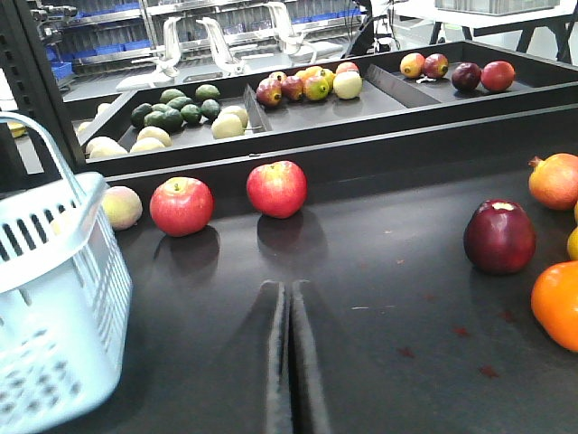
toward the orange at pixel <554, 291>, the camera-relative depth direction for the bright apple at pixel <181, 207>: closer
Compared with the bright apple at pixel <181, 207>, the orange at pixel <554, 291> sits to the right in the photo.
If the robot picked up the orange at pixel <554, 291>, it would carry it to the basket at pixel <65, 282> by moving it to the left in the frame.
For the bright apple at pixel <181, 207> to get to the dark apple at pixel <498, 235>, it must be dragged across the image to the right.
